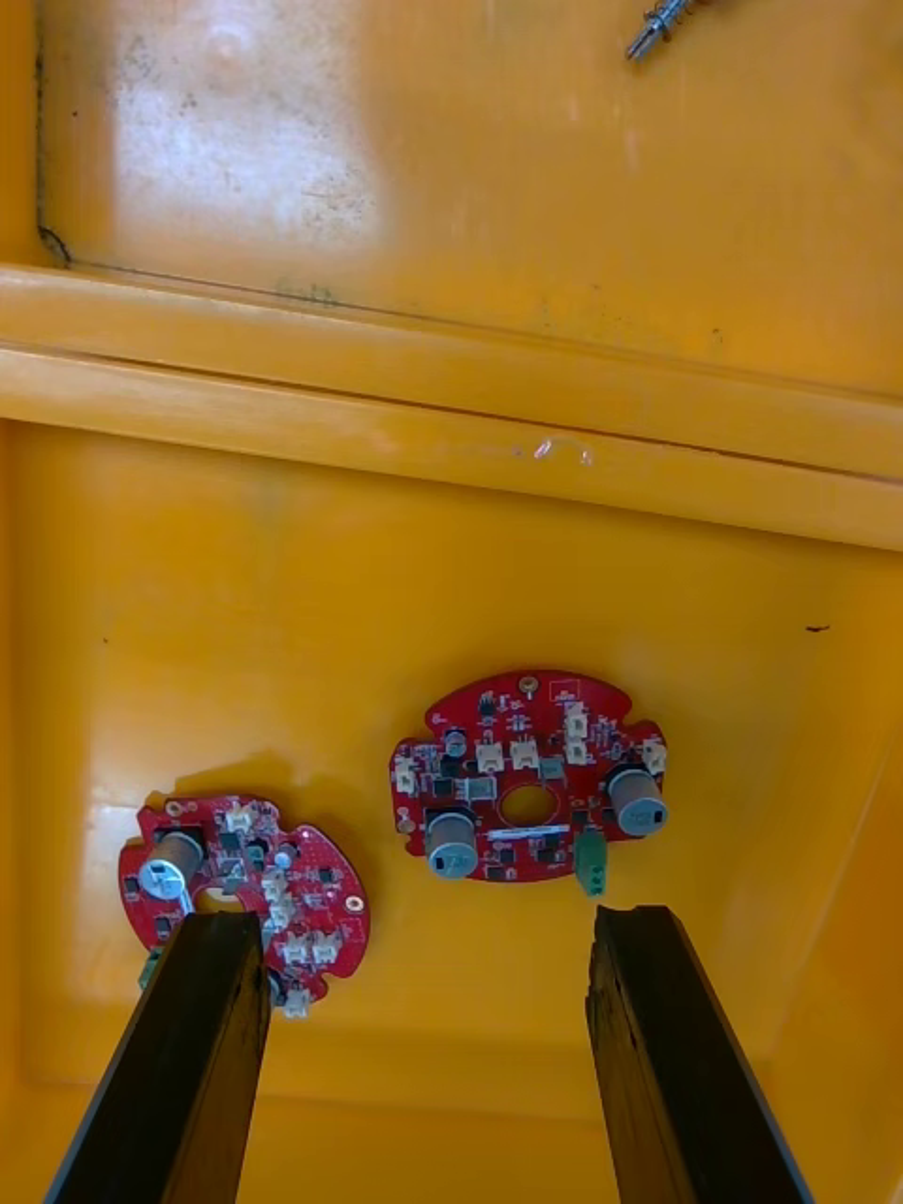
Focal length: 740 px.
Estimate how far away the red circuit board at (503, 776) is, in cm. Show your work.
True size ≈ 9.0 cm
Edges: (390, 776), (663, 776)
Apparent size = 663 - 390 = 273 px
Distance = focal length · true size / apparent size = 740 · 9.0 / 273 = 24.4 cm
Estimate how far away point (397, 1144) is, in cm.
29.7
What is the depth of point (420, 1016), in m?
0.29
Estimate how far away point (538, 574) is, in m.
0.24
